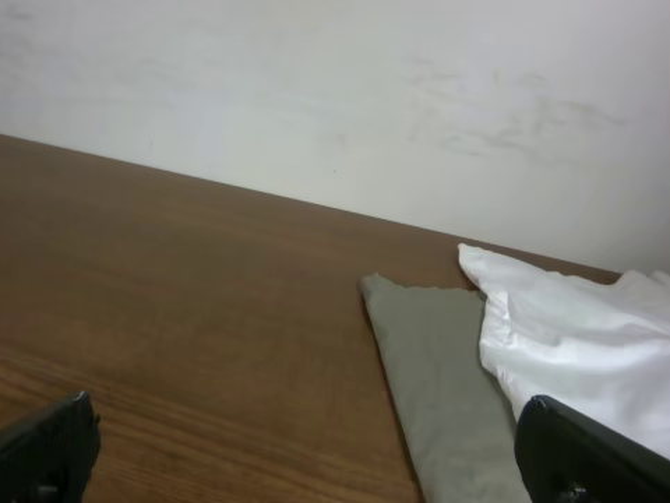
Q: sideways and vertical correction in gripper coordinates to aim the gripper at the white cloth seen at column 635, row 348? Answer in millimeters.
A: right: 271, down: 158
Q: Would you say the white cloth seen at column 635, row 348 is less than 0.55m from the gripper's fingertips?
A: yes
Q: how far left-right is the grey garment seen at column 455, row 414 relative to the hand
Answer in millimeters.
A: right: 107
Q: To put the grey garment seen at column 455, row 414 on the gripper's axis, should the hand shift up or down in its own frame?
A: down
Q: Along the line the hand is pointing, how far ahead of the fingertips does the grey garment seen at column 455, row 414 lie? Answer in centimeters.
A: 17.8
